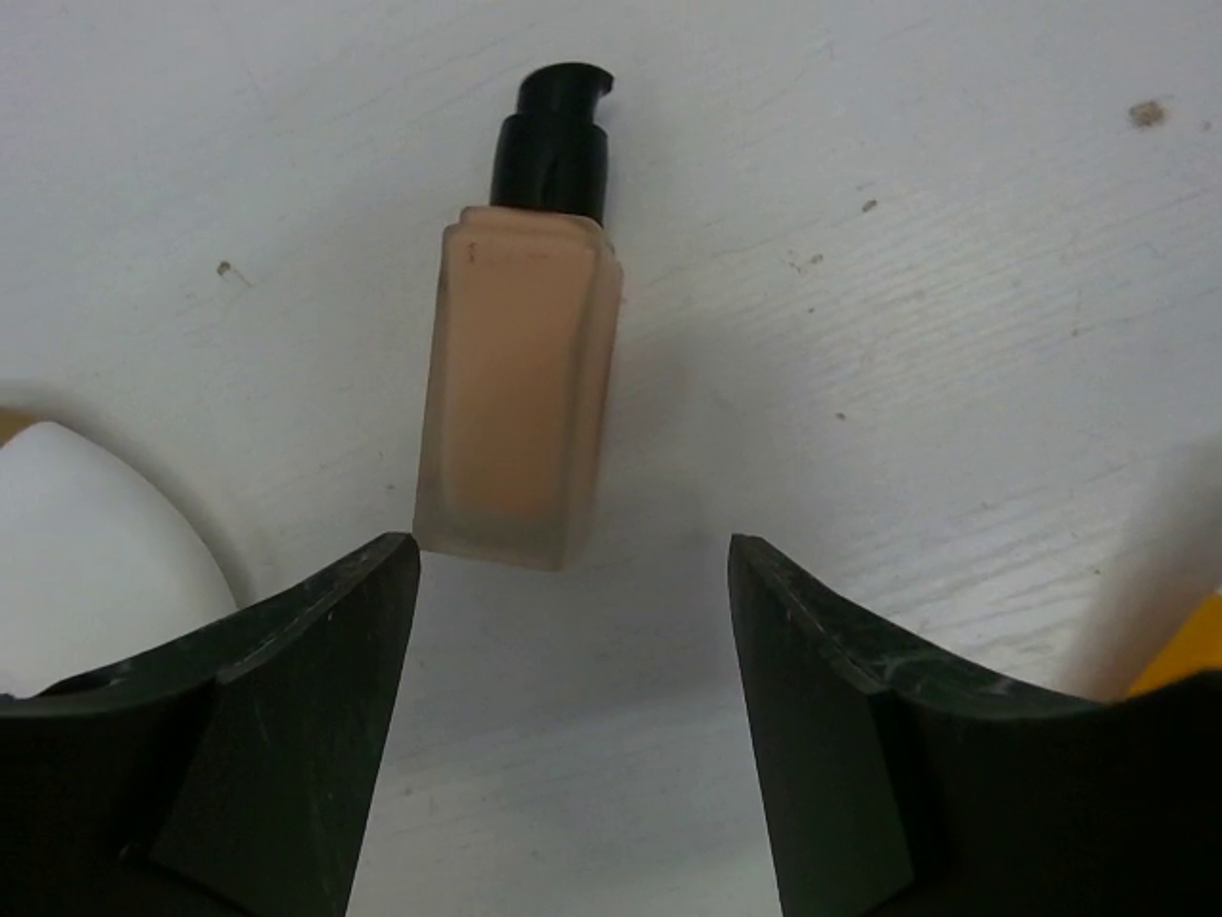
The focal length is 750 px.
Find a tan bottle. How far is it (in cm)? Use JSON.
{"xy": [527, 291], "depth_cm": 13.8}
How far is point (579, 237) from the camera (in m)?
0.140
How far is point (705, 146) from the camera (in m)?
0.163
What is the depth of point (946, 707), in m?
0.064
